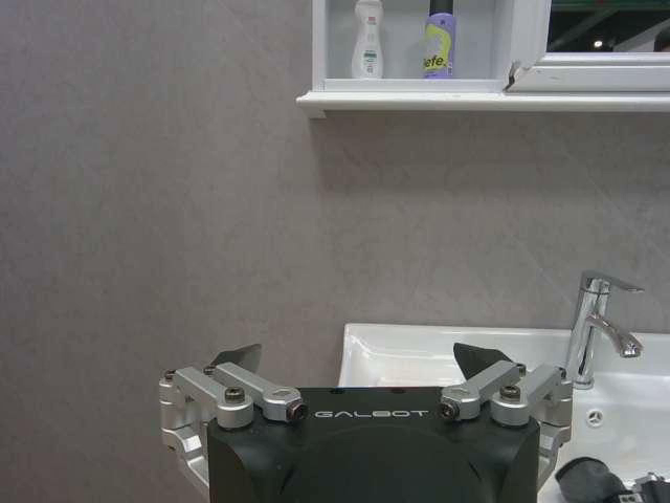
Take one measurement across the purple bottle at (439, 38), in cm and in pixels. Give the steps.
Real size ≈ 4.3 cm
Opposite edges: (425, 38), (454, 39)
Size in the image = √((454 − 425)² + (39 − 38)²) = 29 px
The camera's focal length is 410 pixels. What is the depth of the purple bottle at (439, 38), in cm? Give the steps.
Distance = focal length × real size / size in the image = 410 × 4.3 / 29 = 60.8 cm
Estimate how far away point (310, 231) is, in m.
0.750
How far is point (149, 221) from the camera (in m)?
0.768
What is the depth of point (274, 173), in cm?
73.4
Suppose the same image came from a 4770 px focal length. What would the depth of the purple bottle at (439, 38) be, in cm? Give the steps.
Distance = focal length × real size / size in the image = 4770 × 4.3 / 29 = 707.3 cm
